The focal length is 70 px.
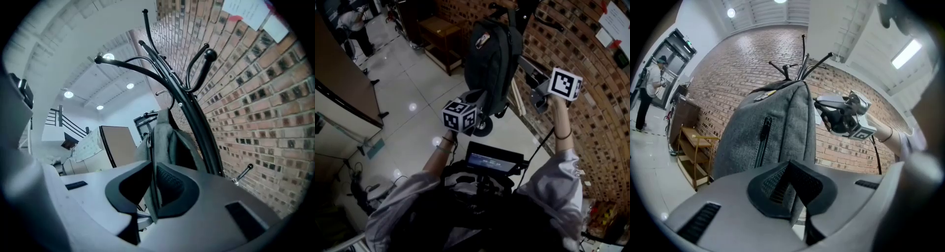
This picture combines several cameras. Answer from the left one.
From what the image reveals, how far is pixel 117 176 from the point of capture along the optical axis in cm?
5.8

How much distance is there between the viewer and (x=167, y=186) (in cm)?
7.4

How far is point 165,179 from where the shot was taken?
7.8 centimetres
